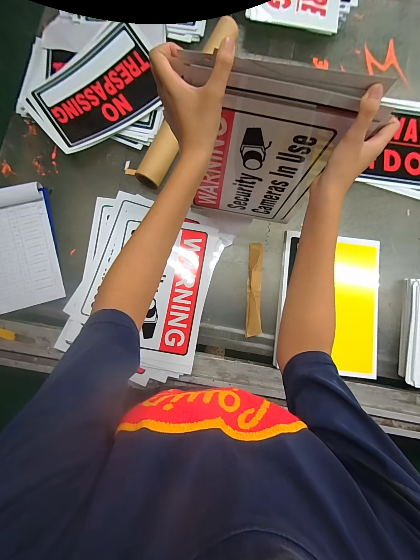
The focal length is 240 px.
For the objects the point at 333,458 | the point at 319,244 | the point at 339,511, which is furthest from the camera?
the point at 319,244

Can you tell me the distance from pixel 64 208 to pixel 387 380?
3.203ft

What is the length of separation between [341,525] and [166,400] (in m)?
0.176

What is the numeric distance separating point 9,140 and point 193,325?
757mm

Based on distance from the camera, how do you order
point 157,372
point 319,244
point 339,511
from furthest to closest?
point 157,372 > point 319,244 > point 339,511

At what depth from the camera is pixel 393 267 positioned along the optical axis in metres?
0.664

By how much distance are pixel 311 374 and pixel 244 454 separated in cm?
14.4

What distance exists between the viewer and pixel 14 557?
0.124 meters

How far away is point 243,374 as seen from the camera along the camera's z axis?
619 millimetres

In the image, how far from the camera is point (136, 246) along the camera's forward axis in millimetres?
310

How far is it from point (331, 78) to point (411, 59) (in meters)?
0.803

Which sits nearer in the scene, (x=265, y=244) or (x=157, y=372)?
(x=157, y=372)

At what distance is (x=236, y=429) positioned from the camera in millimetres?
251

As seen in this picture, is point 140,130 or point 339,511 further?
point 140,130

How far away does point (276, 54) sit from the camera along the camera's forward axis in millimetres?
737

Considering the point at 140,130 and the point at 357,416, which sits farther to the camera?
the point at 140,130

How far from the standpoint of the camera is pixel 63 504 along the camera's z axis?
0.487 feet

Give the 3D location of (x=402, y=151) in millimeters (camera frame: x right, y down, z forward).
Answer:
(555, -371, 692)

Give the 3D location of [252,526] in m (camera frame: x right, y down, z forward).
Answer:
(0.027, 0.154, 0.149)

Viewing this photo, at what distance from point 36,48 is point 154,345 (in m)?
0.933

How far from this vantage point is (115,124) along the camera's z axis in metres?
0.657

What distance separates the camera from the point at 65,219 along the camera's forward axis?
2.124 feet

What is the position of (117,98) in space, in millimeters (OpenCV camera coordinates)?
(-257, -502, 664)
